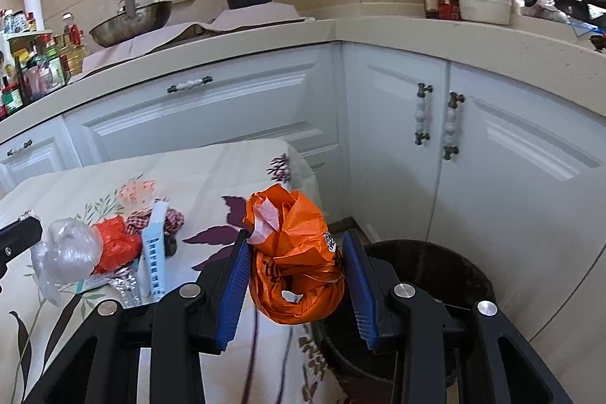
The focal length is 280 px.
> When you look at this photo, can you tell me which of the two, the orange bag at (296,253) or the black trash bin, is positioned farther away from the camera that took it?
black trash bin
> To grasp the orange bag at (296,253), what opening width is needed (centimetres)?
3.3
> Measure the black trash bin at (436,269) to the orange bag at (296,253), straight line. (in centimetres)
44.2
